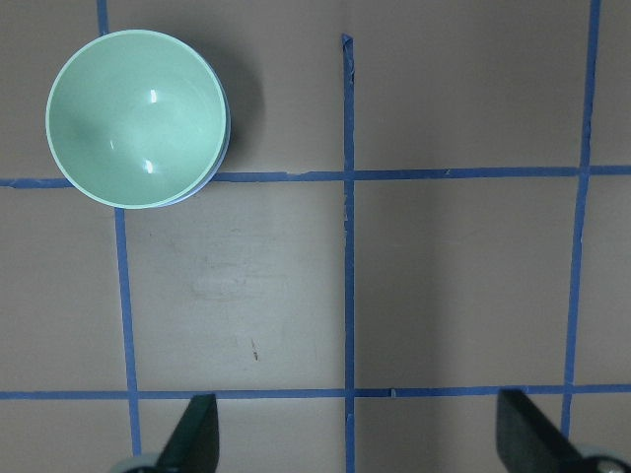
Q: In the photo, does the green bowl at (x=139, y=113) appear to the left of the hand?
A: Yes
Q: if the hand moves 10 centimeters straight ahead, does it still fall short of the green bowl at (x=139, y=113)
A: Yes
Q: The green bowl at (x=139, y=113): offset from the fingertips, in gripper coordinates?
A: 18.9 centimeters left; 14.6 centimeters up; 30.3 centimeters forward
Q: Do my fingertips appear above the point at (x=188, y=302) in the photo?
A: No
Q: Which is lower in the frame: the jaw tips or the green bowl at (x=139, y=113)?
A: The jaw tips
